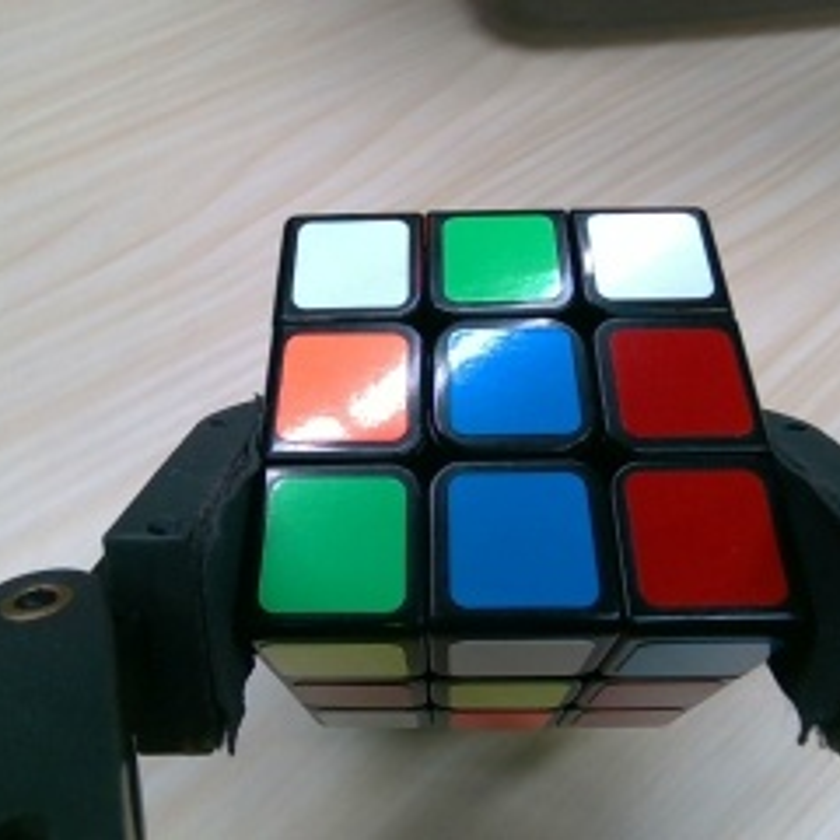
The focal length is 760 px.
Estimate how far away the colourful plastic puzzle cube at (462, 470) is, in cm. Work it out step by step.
Real span ≈ 5.0 cm
Opposite edges: (267, 470), (771, 470)
Span in pixels = 771 - 267 = 504 px
Distance = focal length * real span / span in pixels = 760 * 5.0 / 504 = 7.5 cm
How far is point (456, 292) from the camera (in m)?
0.086
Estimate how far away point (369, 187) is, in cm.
22.1
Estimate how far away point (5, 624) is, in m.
0.060
